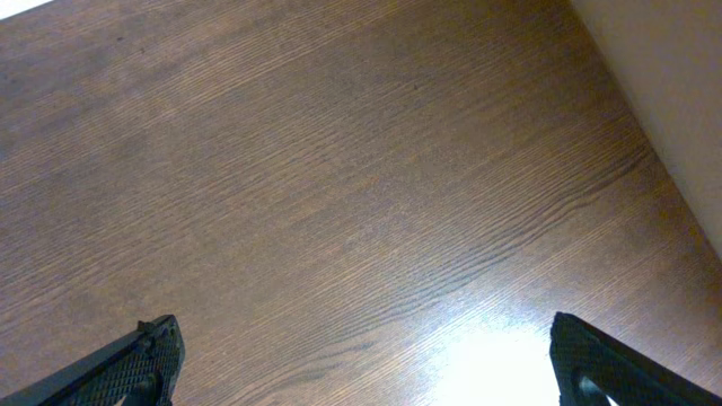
The spot at pixel column 244, row 234 is at a depth of 34 cm.
From the viewpoint of this photo, the spot at pixel column 240, row 323 is 33 cm away.
Seen from the camera, the spot at pixel column 183, row 38 lies at a depth of 35 cm.
In this image, the depth of the spot at pixel column 566, row 191 is roughly 38 cm.
The spot at pixel column 47, row 147 sits 33 cm from the camera.
The camera is separated from the spot at pixel column 186, row 132 by 34 cm.
The spot at pixel column 670, row 115 lies at roughly 37 cm from the camera.
